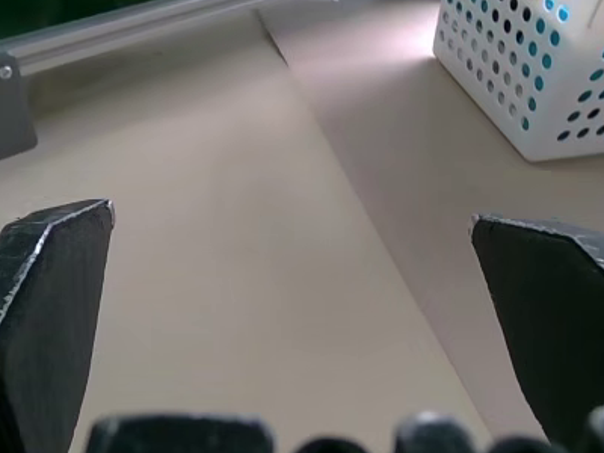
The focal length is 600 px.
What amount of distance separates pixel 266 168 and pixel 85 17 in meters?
0.147

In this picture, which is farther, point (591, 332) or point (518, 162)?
point (518, 162)

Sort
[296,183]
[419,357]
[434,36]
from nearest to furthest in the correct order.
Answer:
[419,357]
[296,183]
[434,36]

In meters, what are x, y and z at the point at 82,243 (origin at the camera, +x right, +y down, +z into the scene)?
(-0.032, 0.003, 0.085)

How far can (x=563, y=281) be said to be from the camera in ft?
0.261

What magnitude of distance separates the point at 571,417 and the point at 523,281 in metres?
0.020

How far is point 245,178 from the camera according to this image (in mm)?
364

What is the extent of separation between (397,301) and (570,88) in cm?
16.4

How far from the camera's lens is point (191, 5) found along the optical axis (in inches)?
15.29

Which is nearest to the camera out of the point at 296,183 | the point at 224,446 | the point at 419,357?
the point at 224,446

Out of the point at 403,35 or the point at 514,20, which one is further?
the point at 403,35

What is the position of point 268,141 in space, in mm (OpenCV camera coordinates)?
(-22, -58, 396)

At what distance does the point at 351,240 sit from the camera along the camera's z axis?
1.099ft

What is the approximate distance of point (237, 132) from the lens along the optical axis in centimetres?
40.0

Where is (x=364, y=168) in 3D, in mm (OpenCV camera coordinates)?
(40, -38, 382)

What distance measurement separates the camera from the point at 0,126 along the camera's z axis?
33.5 centimetres

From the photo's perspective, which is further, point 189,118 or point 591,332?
point 189,118

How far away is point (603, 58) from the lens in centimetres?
34.1

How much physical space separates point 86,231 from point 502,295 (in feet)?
0.217

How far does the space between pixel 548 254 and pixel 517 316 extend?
0.014 m

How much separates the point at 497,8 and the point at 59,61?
28.0 centimetres

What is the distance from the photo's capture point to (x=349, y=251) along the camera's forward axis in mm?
330

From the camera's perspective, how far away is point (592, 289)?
74mm
